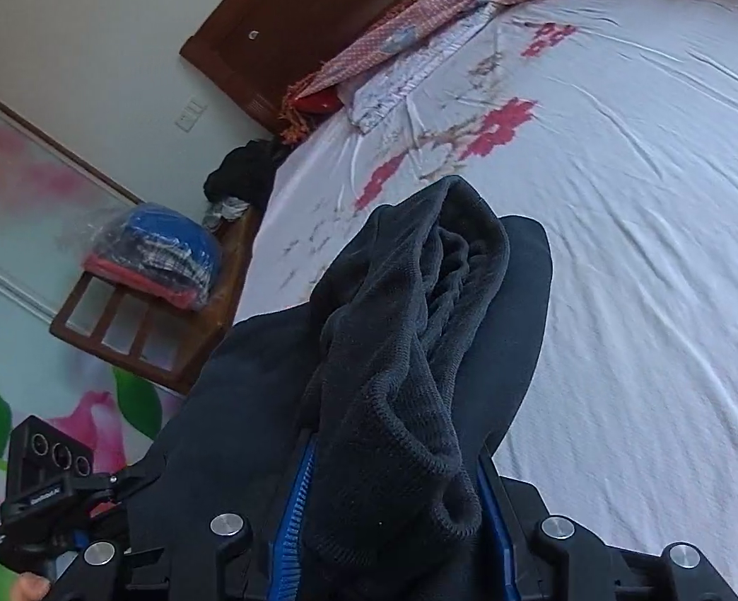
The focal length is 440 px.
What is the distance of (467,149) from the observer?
517 mm

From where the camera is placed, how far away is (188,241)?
1.367 meters

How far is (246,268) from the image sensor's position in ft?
4.339

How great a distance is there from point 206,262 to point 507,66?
3.672ft

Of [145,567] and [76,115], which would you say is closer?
[145,567]

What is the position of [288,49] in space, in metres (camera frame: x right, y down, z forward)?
(-0.345, -1.052, 1.604)

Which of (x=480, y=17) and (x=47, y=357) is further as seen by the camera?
(x=47, y=357)

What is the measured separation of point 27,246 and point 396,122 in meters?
1.552

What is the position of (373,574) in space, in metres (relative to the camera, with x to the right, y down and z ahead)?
(0.000, 0.060, 0.083)

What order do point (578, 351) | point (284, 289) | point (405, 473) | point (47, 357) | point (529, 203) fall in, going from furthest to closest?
point (47, 357) > point (284, 289) > point (529, 203) > point (578, 351) > point (405, 473)

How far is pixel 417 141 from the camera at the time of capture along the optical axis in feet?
2.156

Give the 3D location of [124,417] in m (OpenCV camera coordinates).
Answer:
(-0.897, 0.403, 1.384)

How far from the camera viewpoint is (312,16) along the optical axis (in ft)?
5.017

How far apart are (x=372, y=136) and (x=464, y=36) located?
0.308 metres

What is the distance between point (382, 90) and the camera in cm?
96.8

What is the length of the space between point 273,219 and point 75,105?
5.187 ft

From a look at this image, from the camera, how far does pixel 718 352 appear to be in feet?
0.593

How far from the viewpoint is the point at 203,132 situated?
6.137 feet

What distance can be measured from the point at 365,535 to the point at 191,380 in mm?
1285

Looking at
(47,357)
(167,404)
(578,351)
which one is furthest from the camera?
(167,404)

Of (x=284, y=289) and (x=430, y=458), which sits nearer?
(x=430, y=458)

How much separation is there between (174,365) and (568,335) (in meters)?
1.306

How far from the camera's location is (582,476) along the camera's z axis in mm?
208
